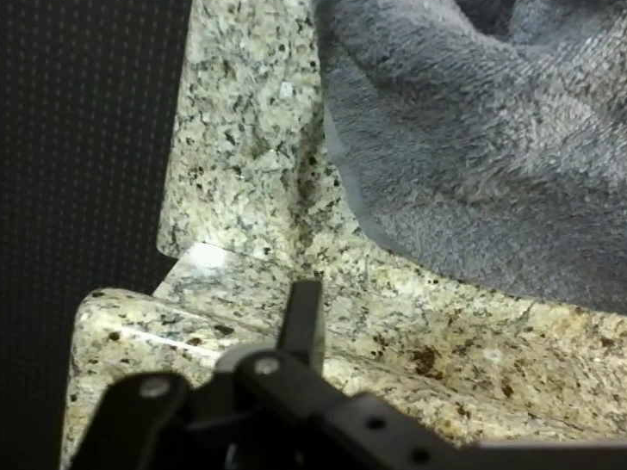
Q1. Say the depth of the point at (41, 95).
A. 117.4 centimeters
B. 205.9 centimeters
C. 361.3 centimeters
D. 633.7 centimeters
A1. A

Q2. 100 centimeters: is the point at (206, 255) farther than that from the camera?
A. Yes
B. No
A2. B

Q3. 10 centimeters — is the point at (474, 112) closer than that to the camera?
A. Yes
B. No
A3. B

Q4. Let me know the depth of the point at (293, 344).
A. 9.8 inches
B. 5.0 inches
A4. B

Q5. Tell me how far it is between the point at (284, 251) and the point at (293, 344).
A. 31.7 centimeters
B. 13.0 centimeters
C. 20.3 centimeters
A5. A

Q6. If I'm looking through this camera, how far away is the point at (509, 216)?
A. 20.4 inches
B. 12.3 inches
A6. B

